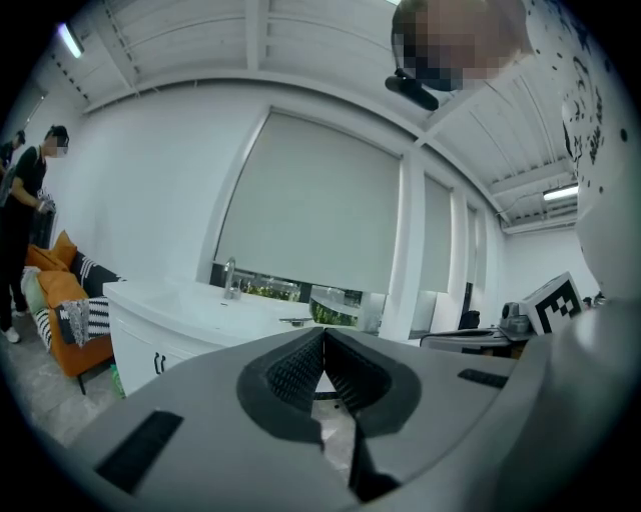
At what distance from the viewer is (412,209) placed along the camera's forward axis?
1206mm

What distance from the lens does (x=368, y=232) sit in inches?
44.43

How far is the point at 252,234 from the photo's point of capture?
0.79 m

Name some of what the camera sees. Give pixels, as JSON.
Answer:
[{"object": "cabinet", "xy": [151, 341]}, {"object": "person", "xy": [25, 211]}, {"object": "orange sofa", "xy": [60, 291]}]

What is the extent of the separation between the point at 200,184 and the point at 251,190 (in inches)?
11.44

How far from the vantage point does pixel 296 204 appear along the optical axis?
0.90m

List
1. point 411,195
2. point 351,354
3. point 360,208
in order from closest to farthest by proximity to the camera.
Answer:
point 351,354 < point 360,208 < point 411,195

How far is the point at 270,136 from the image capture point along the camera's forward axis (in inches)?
32.06

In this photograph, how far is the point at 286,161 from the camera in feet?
2.83

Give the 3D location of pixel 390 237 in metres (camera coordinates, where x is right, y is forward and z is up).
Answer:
(0.586, 1.236, 0.143)

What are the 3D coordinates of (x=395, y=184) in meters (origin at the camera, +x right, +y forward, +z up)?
(0.692, 1.280, 0.660)

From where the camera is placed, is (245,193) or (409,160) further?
(409,160)

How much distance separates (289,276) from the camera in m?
0.88

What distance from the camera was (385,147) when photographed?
4.126 feet

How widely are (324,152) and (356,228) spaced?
1.982 feet

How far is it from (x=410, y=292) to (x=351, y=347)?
135.8 cm

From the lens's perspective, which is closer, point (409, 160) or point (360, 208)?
point (360, 208)

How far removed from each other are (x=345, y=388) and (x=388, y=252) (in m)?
1.28
